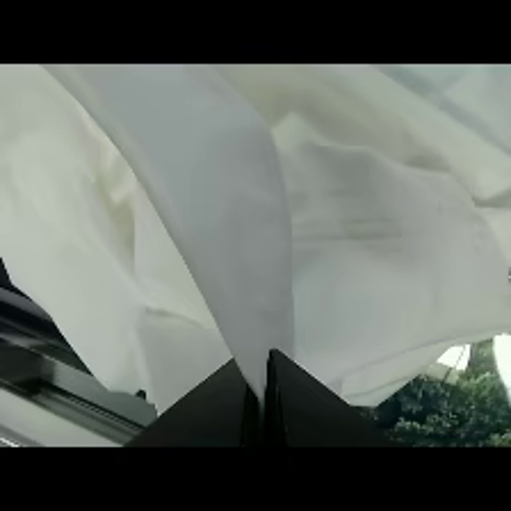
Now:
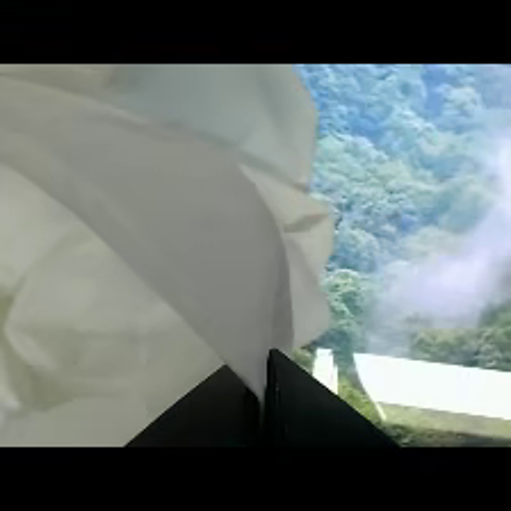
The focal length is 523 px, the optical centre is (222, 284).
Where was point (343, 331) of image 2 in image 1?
out of view
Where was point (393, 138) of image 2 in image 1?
out of view
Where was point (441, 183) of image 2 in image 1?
out of view
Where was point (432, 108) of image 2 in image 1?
out of view
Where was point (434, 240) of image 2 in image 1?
out of view
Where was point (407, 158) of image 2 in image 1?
out of view
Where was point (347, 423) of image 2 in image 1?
on the gripper
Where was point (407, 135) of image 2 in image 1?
out of view
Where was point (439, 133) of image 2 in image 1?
out of view
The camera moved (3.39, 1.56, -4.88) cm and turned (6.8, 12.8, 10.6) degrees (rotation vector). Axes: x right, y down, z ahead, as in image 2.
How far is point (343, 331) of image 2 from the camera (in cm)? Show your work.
In image 1: out of view, so can't triangulate
Depth by eye ≈ 37.5 cm
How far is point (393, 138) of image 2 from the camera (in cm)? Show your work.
In image 1: out of view, so can't triangulate
Depth by eye ≈ 35.2 cm
